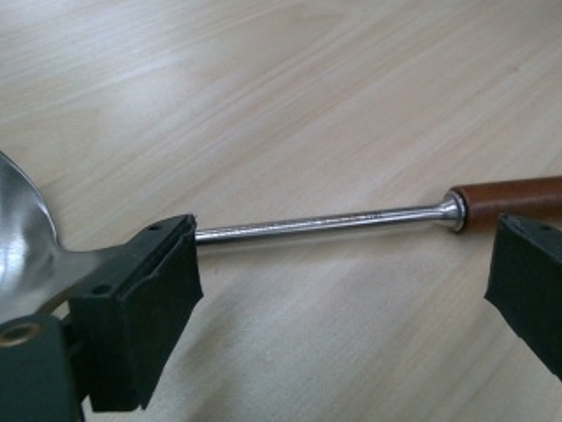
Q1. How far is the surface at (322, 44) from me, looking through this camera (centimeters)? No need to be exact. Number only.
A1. 19

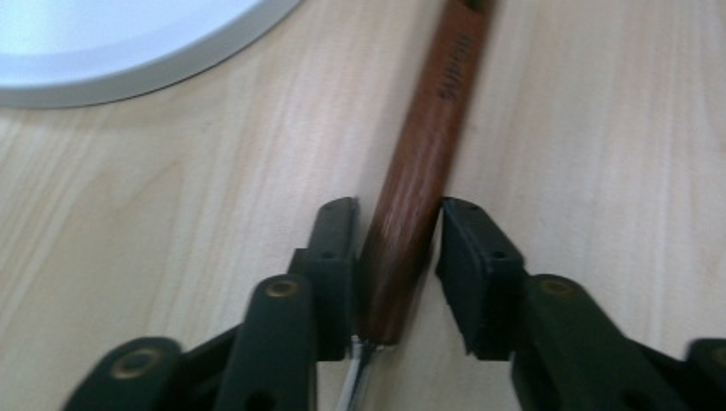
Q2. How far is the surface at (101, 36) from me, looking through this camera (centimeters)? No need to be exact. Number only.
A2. 12

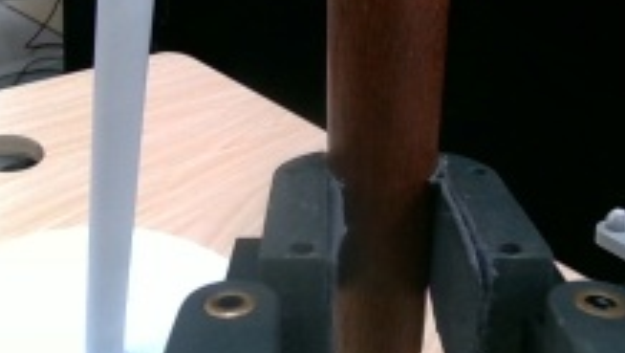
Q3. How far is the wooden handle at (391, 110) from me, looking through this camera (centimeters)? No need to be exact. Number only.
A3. 9

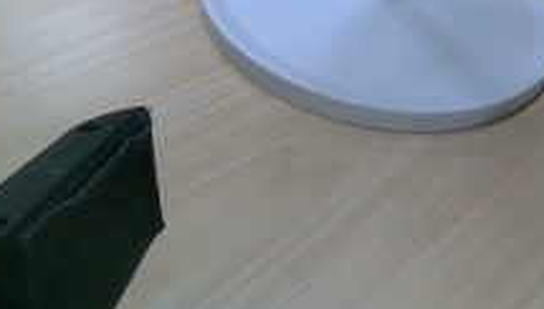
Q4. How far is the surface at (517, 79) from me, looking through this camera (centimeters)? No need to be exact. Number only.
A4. 26

